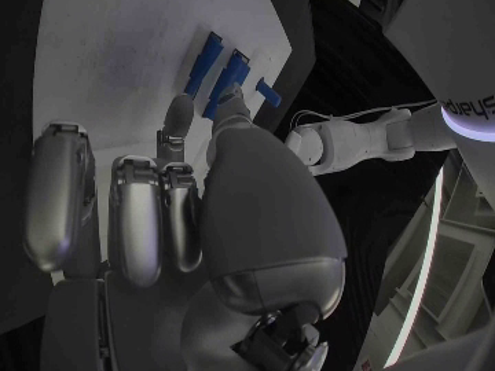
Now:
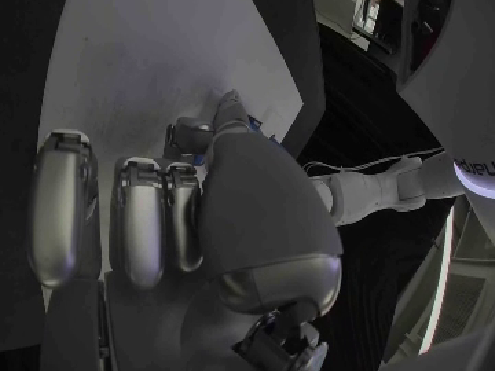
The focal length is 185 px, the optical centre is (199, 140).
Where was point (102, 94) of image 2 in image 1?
[96, 28]
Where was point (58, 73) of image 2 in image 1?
[55, 10]
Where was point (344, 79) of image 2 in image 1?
[335, 33]
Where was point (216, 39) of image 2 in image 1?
out of view
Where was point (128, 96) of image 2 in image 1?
[121, 30]
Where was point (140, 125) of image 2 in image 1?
[133, 59]
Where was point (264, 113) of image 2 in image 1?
[252, 53]
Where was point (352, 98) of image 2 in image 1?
[343, 52]
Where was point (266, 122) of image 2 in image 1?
[254, 61]
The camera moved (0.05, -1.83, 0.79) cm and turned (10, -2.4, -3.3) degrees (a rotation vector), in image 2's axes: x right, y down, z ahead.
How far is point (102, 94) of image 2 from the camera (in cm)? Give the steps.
Same point in image 1: (96, 28)
Lens distortion: too large to triangulate
Depth ~ 9.2 cm
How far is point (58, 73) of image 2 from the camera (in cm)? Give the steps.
Same point in image 1: (55, 10)
Lens distortion: too large to triangulate
Depth ~ 7.1 cm
